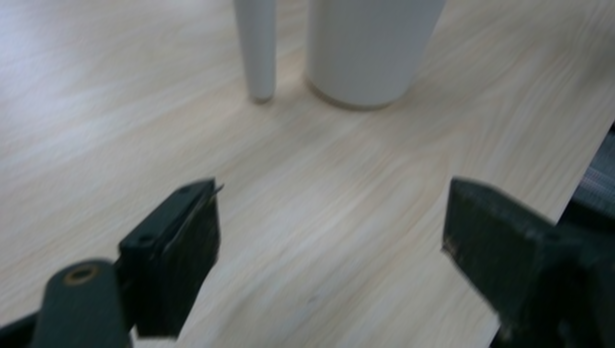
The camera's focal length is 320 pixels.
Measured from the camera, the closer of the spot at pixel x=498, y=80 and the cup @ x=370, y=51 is the cup @ x=370, y=51.
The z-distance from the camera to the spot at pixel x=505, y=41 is 27.7 cm.
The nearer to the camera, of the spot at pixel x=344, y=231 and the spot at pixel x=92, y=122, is the spot at pixel x=344, y=231.
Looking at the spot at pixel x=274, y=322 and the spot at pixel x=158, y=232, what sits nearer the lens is the spot at pixel x=158, y=232.
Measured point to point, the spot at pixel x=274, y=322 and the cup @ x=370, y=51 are 13.5 cm apart.
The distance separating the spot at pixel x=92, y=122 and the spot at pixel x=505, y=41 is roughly 32.5 cm.
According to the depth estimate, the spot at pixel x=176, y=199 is 8.1 cm from the camera.
